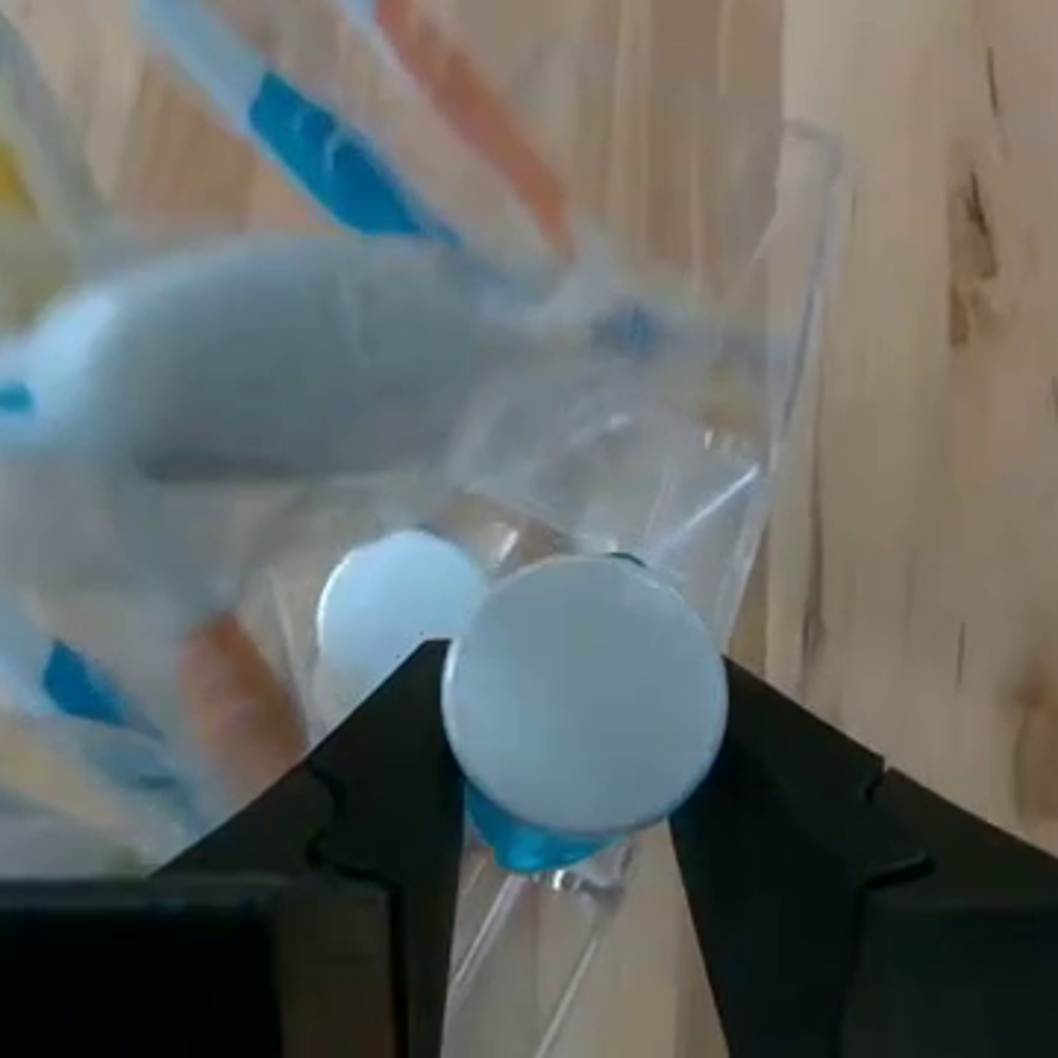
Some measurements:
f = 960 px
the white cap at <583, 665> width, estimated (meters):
0.02
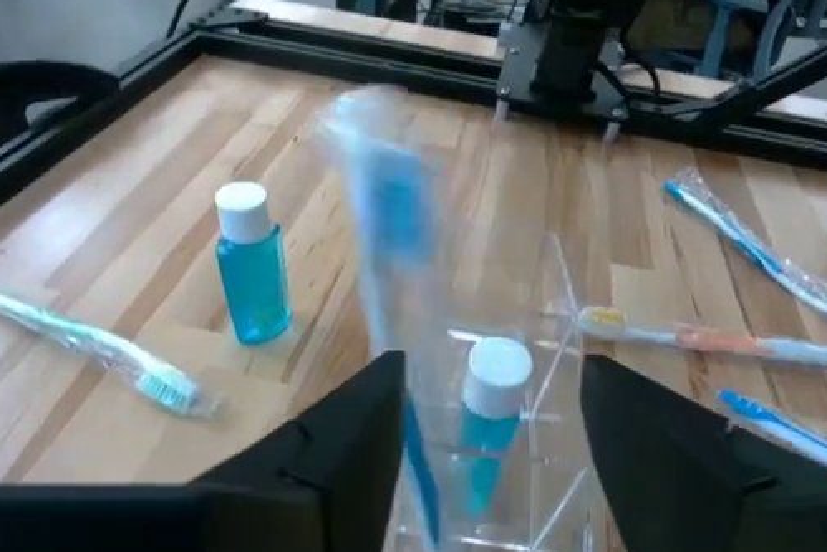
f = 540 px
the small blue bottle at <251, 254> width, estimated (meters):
0.03
